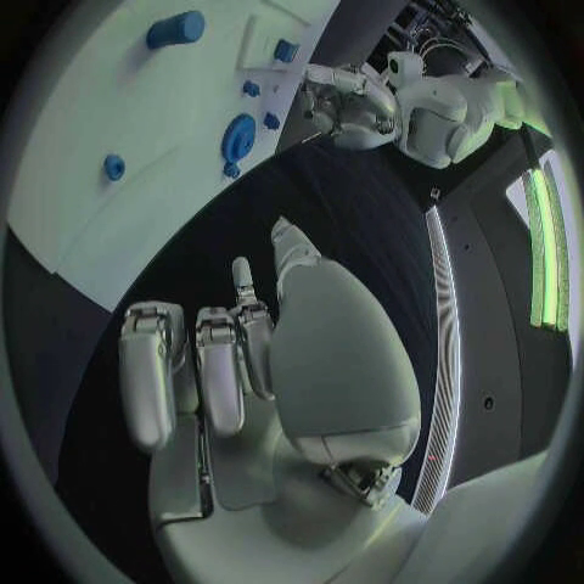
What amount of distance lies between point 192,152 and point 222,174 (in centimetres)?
8.2

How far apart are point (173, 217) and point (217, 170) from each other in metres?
0.083

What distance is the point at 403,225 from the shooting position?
1.283m

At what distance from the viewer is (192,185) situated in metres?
0.176

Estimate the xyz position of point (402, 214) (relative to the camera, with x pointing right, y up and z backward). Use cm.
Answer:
(115.7, 62.2, -134.4)

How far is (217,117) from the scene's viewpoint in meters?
0.134

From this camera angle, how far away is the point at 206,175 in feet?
0.615

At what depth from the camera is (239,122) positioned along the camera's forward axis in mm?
159

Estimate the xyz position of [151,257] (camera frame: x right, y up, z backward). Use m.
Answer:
(-0.183, 0.037, -0.173)

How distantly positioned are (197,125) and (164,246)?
136mm

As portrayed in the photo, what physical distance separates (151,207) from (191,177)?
6.0 cm

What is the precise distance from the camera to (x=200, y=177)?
178 mm

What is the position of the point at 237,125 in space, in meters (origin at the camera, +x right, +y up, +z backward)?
(-0.063, 0.167, -0.160)

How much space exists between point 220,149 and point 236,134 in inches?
1.09

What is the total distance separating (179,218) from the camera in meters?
0.189

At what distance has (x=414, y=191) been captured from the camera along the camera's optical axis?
71.08 inches

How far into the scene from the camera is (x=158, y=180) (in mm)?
120

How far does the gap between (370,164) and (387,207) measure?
0.474 m
